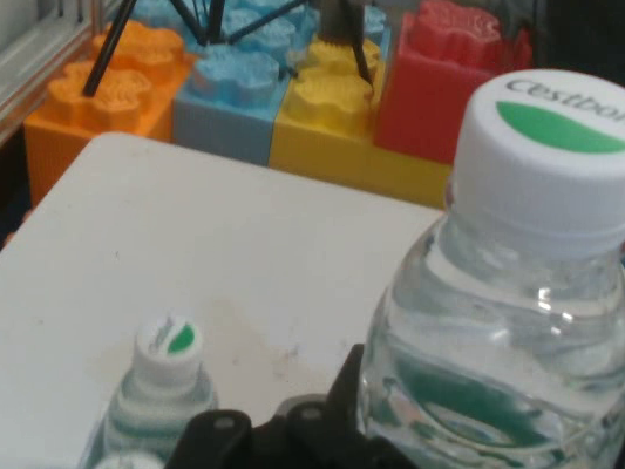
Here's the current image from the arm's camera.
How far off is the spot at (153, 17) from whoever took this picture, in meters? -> 1.210 m
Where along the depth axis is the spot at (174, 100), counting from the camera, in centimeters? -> 106.7 cm
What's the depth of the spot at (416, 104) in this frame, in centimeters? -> 101.0 cm
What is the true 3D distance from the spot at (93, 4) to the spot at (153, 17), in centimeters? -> 14.3 cm
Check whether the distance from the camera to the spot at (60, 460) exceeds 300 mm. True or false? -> true
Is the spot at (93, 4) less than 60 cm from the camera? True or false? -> false
